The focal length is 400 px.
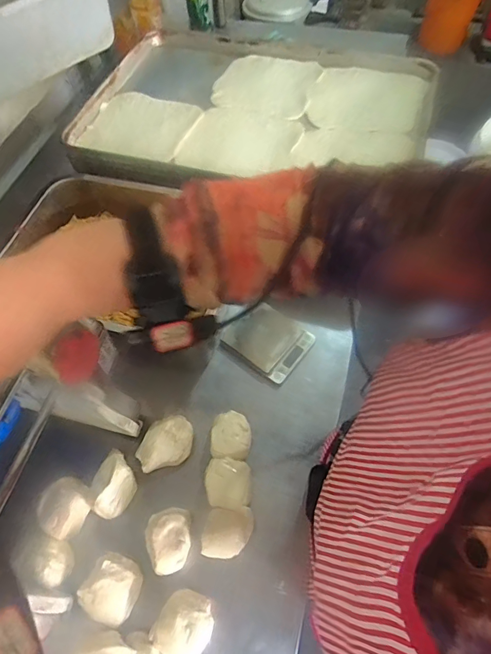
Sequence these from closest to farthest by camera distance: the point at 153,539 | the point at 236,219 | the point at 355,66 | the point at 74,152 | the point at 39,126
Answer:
1. the point at 236,219
2. the point at 153,539
3. the point at 74,152
4. the point at 355,66
5. the point at 39,126

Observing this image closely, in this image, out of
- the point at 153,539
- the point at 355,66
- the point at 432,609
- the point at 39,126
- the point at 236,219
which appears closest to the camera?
the point at 432,609

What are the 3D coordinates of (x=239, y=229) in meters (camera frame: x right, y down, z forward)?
(-0.004, -0.065, 0.267)

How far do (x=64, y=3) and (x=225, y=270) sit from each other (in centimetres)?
46.4

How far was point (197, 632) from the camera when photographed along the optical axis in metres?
0.458

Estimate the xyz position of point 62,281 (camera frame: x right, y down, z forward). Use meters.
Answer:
(-0.110, -0.027, 0.242)

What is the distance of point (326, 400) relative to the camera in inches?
24.64

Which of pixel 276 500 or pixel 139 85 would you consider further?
pixel 139 85

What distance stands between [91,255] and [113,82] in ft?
2.357

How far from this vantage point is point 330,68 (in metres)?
0.799

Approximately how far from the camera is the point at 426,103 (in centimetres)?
75.1

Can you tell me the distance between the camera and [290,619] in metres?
0.490

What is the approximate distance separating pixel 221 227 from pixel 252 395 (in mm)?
400

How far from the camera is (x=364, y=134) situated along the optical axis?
2.345 ft

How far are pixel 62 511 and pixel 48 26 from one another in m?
0.615

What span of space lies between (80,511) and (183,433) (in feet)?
0.539

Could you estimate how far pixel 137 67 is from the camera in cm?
82.9

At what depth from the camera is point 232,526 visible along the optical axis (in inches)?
19.56

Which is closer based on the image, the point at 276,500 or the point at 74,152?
the point at 276,500

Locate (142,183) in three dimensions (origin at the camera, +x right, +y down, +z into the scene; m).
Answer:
(-0.167, -0.233, 0.651)

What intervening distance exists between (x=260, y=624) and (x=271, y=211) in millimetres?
496

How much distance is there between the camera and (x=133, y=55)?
2.724ft

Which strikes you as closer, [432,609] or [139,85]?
[432,609]
